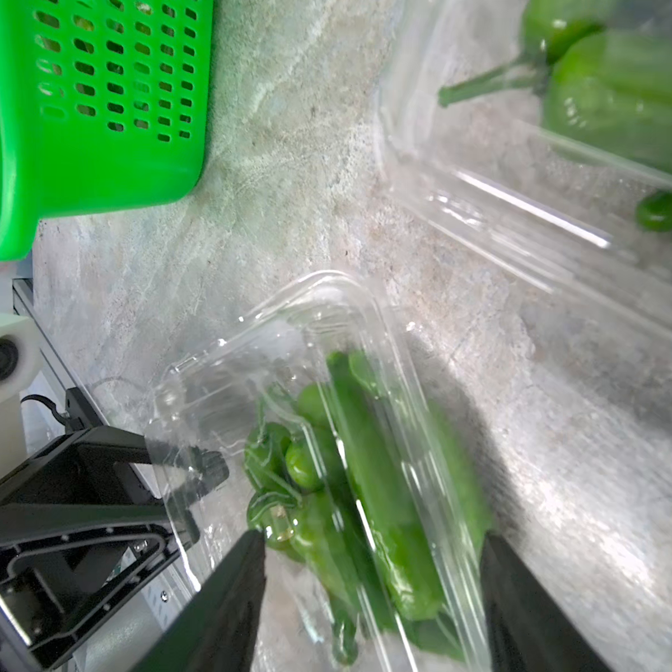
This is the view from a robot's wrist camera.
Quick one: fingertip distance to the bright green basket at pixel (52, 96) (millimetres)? 194 mm.
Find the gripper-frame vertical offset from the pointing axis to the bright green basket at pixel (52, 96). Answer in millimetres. Up by 100 mm.
